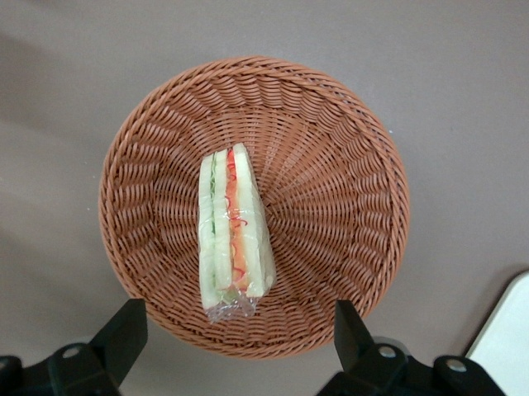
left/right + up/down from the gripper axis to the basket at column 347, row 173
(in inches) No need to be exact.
4 in right / 2 in up
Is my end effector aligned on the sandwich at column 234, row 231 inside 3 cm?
yes
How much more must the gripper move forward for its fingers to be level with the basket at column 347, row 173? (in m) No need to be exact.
around 0.18 m
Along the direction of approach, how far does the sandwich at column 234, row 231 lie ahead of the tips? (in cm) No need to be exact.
around 10 cm
